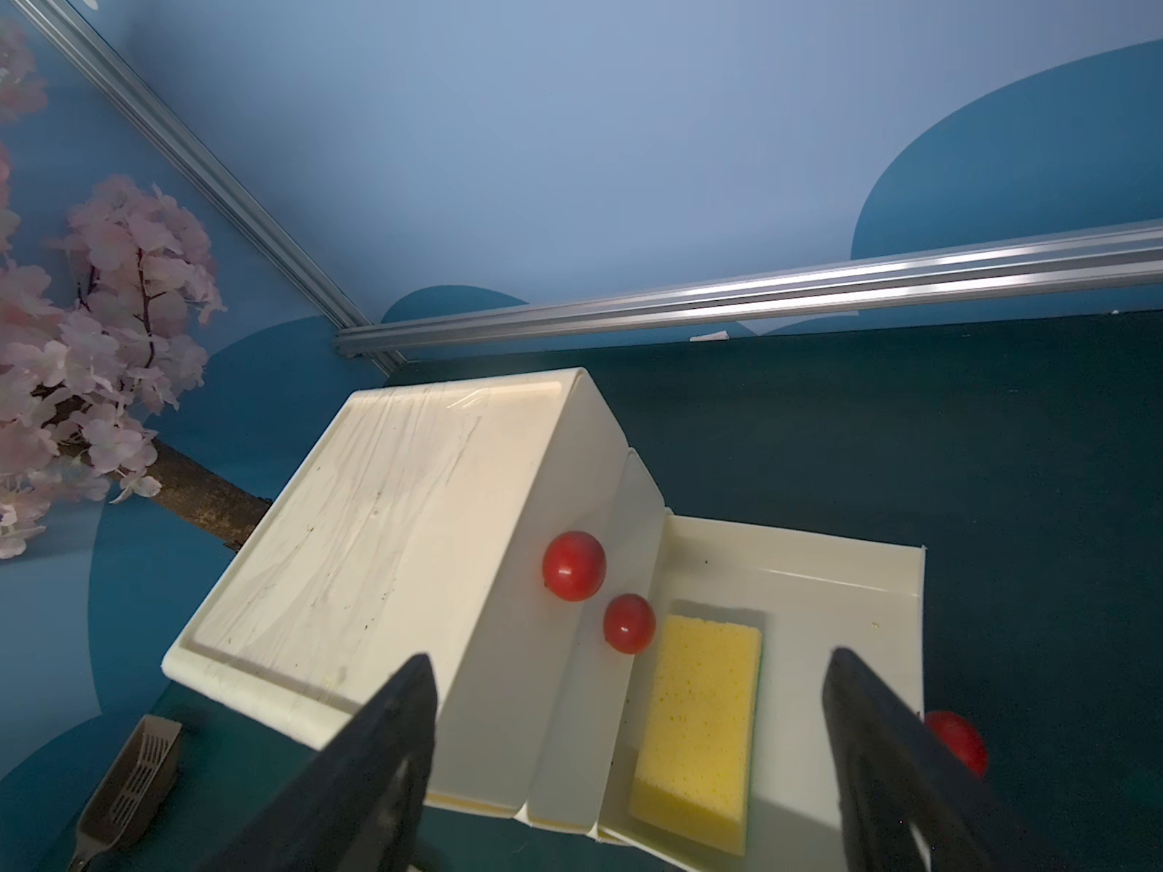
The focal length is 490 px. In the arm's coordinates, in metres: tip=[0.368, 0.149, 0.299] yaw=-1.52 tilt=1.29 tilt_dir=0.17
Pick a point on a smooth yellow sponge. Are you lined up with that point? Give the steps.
Smooth yellow sponge: at (698, 718)
Spot straight below the gripper: (817, 866)
Gap right in the picture: about -0.053 m
Gap up in the picture: about 0.068 m
Picture right, in the arm's axes = (cos(yaw), sin(yaw)) = (cos(-1.52), sin(-1.52)) = (0.051, -0.999)
Picture up, in the arm's axes = (-sin(yaw), cos(yaw)) = (0.999, 0.051)
Move = gap right * picture right + gap up * picture up = -0.053 * (0.051, -0.999) + 0.068 * (0.999, 0.051) = (0.065, 0.056) m
Goal = tip + move = (0.368, 0.149) + (0.065, 0.056) = (0.433, 0.205) m
Length of the move = sqrt(0.065^2 + 0.056^2) = 0.086 m
Lined up (within 0.02 m)? 0.086 >= 0.02, so no
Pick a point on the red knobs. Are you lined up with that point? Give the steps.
Red knobs: at (574, 564)
Spot straight below the gripper: (817, 866)
Gap right in the picture: about -0.064 m
Gap up in the picture: about 0.087 m
Picture right, in the arm's axes = (cos(yaw), sin(yaw)) = (cos(-1.52), sin(-1.52)) = (0.051, -0.999)
Picture up, in the arm's axes = (-sin(yaw), cos(yaw)) = (0.999, 0.051)
Move = gap right * picture right + gap up * picture up = -0.064 * (0.051, -0.999) + 0.087 * (0.999, 0.051) = (0.084, 0.068) m
Goal = tip + move = (0.368, 0.149) + (0.084, 0.068) = (0.452, 0.217) m
Length of the move = sqrt(0.084^2 + 0.068^2) = 0.108 m
Lined up (within 0.02 m)? 0.108 >= 0.02, so no
